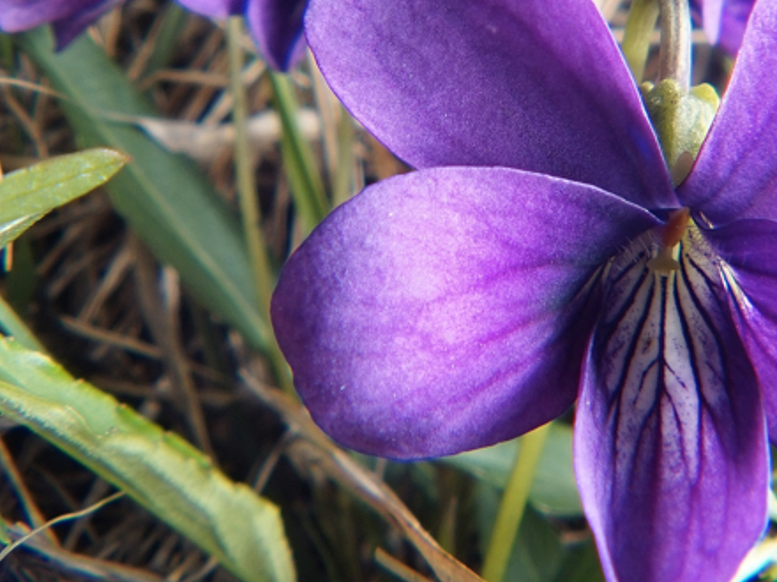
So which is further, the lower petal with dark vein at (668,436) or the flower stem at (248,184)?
flower stem
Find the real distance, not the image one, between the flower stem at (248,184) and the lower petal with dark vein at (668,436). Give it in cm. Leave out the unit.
3.1
